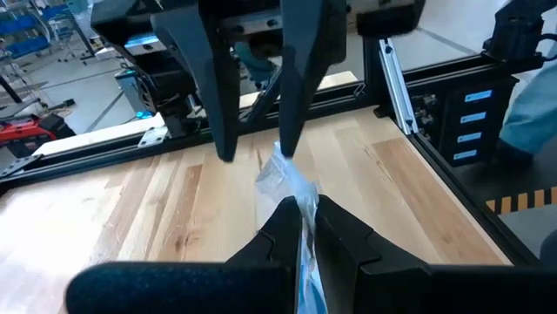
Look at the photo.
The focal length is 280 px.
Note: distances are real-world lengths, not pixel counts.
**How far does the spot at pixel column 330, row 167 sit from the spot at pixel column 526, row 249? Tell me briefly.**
Around 225 mm, point to point.

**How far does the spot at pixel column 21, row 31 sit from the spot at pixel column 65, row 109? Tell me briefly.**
Around 2047 mm, point to point.

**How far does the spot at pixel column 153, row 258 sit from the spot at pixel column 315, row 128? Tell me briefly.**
Around 316 mm, point to point.

